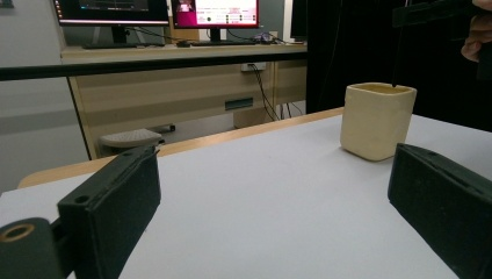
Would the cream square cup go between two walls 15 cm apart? yep
